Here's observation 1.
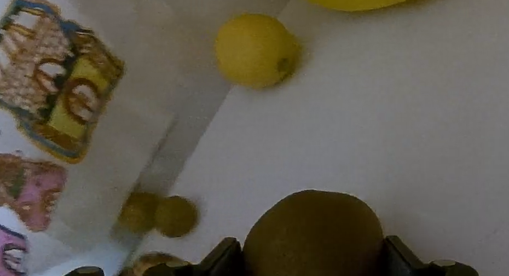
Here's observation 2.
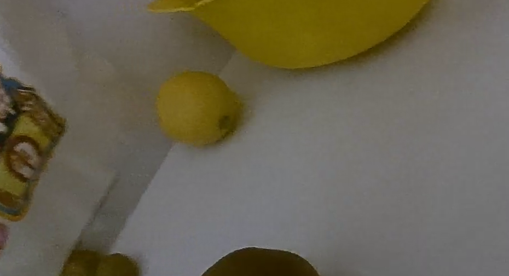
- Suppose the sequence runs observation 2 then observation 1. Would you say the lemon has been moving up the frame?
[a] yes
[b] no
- a
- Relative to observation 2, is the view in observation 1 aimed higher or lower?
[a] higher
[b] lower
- b
